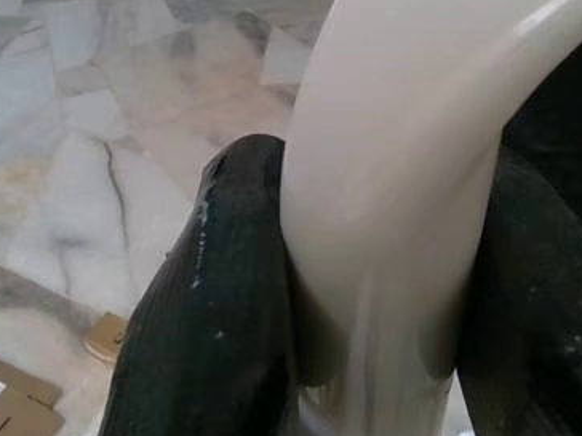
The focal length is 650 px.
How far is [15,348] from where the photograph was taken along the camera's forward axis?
2.858ft

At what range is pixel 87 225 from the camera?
101.9 centimetres

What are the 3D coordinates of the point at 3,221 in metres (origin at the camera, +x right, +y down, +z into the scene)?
(-0.462, 0.004, 1.030)

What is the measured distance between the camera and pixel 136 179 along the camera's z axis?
1.09 meters

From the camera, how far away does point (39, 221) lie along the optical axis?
3.370 feet

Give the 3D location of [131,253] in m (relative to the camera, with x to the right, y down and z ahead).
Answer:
(-0.241, 0.052, 0.979)

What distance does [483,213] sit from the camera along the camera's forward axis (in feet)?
0.21

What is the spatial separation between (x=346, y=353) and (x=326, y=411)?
0.01 metres

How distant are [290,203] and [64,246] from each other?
3.247ft

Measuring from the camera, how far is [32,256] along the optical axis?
0.98 m

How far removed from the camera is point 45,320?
0.90 m

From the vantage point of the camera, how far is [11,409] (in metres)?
0.80

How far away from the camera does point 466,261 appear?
6.6cm

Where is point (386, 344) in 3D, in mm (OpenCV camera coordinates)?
(10, 13, 69)

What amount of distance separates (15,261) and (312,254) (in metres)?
1.00

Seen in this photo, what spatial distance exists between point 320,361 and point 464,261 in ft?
0.07
